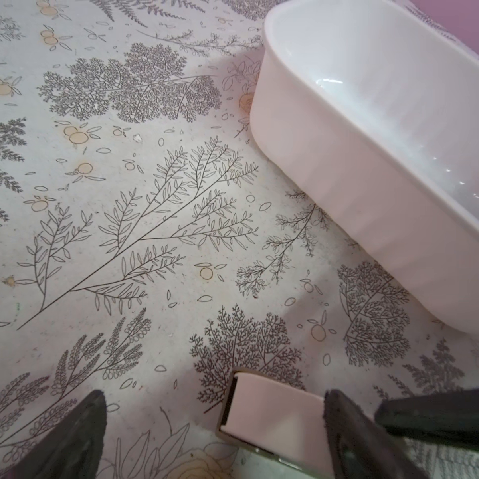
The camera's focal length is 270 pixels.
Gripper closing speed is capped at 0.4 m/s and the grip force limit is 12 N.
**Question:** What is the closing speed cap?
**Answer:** The closing speed is capped at 0.4 m/s.

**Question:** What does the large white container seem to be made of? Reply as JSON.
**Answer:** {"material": "plastic"}

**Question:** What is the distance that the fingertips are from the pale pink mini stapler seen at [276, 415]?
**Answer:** 2.7 centimetres

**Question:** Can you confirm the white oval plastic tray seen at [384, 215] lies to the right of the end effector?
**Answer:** yes

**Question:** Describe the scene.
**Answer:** A surface covered in a pale cloth printed with leafy branches and small orange fruits fills most of the view. An empty white container with rounded ends sits at the upper right, and a small pale pink object with a dark edge lies near the bottom. Dark gripper parts show along the lower edge.

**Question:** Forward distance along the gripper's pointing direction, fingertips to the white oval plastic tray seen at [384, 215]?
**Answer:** 8.2 centimetres

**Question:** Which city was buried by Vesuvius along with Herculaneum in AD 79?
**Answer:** Pompeii

